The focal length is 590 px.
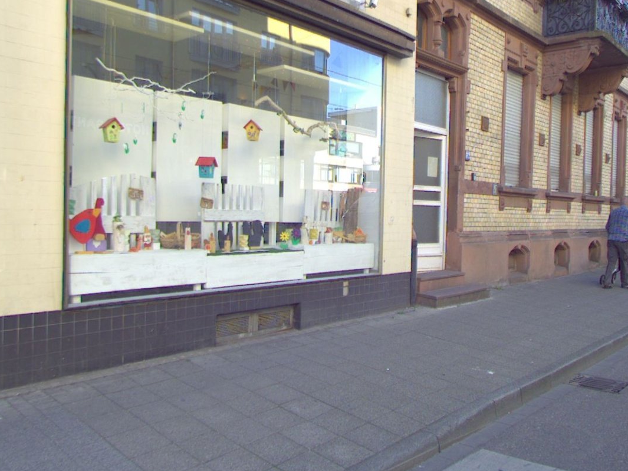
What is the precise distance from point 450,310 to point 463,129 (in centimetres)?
306

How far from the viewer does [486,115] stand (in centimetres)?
971

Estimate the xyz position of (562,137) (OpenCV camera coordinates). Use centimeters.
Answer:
(554, -210, 1291)

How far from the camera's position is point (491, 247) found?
9.91m

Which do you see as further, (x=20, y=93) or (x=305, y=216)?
(x=305, y=216)

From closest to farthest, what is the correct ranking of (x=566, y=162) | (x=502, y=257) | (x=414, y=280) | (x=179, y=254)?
(x=179, y=254)
(x=414, y=280)
(x=502, y=257)
(x=566, y=162)

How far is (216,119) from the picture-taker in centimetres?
629

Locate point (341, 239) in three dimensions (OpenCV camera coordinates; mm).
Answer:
(348, 42, 7283)

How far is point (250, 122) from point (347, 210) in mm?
1887

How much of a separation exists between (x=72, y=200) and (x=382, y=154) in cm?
382

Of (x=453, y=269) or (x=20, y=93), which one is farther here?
(x=453, y=269)

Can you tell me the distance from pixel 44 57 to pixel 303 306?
135 inches

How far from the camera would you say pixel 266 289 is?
19.4ft

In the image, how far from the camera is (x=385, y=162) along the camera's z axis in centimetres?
737

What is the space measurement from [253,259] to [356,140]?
254 centimetres

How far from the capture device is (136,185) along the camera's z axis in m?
5.64

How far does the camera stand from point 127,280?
16.0 feet

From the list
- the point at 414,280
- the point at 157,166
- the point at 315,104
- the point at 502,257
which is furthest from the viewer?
the point at 502,257

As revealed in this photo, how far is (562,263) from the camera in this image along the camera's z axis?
41.8 feet

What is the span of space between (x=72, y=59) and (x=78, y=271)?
5.06 feet

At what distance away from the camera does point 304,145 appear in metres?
7.28

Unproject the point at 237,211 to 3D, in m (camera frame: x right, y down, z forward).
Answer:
(-0.81, -0.25, 6.27)

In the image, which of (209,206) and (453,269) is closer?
(209,206)
